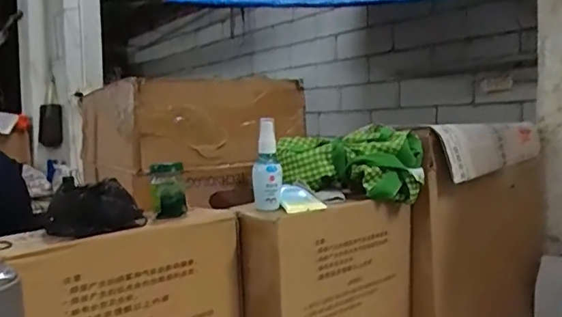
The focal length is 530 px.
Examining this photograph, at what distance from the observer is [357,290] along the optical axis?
75.8cm

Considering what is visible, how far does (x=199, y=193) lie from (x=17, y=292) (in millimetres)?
480

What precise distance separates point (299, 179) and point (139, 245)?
11.34 inches

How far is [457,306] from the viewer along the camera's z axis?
0.833 m

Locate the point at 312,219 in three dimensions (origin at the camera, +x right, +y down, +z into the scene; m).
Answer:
(0.040, 0.079, 0.678)

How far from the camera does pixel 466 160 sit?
32.35 inches

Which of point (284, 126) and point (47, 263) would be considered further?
point (284, 126)

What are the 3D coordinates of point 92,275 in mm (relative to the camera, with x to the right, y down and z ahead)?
(-198, 123, 553)

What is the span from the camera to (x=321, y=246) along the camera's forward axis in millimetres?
690

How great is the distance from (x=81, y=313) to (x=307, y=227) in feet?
0.918

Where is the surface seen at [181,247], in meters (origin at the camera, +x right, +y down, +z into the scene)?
(-0.119, 0.107, 0.630)

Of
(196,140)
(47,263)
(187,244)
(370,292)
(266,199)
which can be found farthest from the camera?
(196,140)

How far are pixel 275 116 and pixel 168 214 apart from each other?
34.2cm

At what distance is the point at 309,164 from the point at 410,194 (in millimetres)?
158

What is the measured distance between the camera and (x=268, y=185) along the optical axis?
0.701 m

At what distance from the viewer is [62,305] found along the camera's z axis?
1.738ft

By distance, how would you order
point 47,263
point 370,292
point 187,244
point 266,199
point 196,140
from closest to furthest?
point 47,263, point 187,244, point 266,199, point 370,292, point 196,140

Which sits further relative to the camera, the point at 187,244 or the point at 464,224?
the point at 464,224

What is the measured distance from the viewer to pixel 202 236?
649 millimetres

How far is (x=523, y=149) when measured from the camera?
0.927 metres

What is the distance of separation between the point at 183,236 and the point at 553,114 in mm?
754

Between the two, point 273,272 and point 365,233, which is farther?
point 365,233

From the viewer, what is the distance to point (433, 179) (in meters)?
0.800
